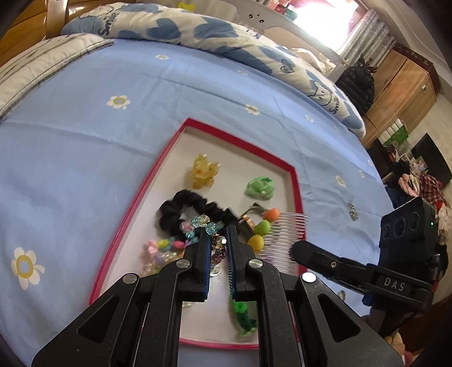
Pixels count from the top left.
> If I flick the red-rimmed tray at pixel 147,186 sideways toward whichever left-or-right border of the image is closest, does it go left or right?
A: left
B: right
A
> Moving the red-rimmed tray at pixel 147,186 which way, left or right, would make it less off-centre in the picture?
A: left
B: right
B
